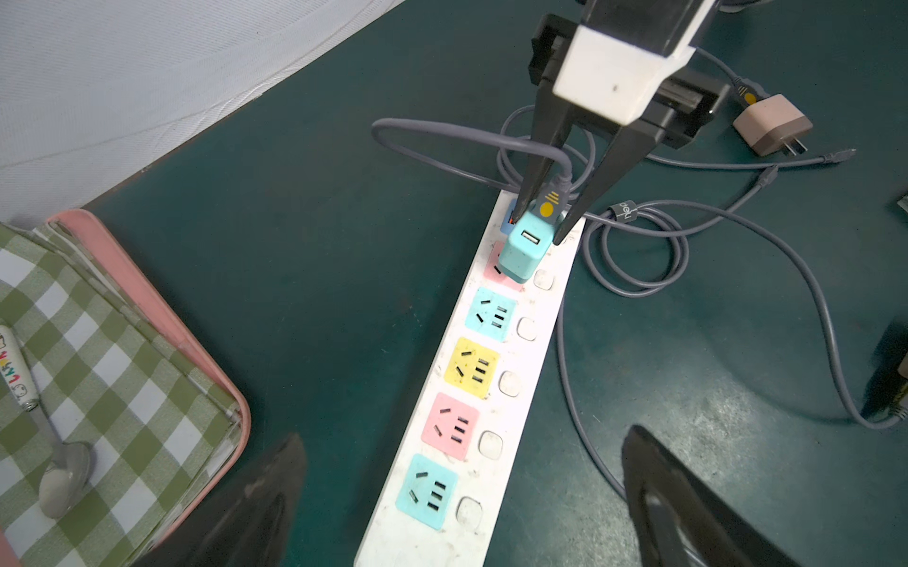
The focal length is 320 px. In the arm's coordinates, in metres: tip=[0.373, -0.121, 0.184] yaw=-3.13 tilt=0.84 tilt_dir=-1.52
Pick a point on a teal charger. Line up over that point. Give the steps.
Teal charger: at (527, 248)
Spot straight below the gripper: (458, 424)
Error right in the image ≈ 0.047 m
Error up in the image ≈ 0.101 m
Image right, in the arm's axes = (cos(yaw), sin(yaw)) = (cos(-3.13), sin(-3.13)) = (-1.000, -0.012)
Image up, in the arm's axes = (-sin(yaw), cos(yaw)) = (0.012, -1.000)
Move = error right × image right + error up × image up = 0.047 × (-1.000, -0.012) + 0.101 × (0.012, -1.000) = (-0.046, -0.102) m
Goal = tip + move = (0.373, -0.121) + (-0.046, -0.102) = (0.327, -0.223) m
Distance to move = √((-0.046)² + (-0.102)²) = 0.112 m
Lined up already (within 0.02 m)? 0.112 ≥ 0.02, so no
